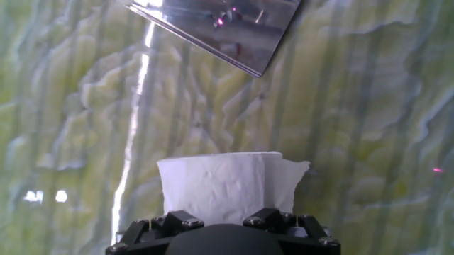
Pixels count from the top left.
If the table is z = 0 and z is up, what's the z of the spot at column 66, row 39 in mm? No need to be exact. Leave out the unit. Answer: 0
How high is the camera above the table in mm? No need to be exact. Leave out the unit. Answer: 346
